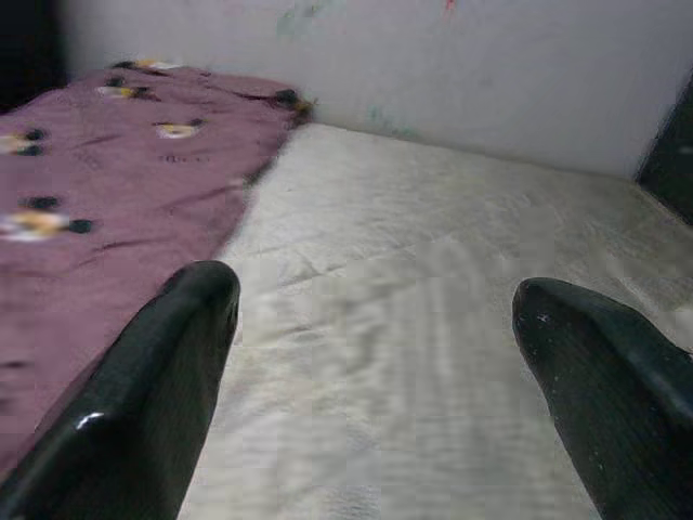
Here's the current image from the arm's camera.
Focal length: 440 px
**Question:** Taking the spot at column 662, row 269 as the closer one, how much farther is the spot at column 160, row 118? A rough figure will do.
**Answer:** That's about 17 cm.

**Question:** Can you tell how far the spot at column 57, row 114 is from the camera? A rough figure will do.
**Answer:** That's 105 cm.

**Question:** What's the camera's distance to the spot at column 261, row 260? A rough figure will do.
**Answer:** Approximately 74 cm.

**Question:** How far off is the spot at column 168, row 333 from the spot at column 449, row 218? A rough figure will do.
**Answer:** 96 cm

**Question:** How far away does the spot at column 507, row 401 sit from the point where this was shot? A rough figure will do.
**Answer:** About 57 cm from the camera.

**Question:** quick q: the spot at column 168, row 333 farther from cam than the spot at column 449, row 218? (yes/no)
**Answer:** No.

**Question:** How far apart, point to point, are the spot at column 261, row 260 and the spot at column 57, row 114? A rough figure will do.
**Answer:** Best guess: 71 cm.

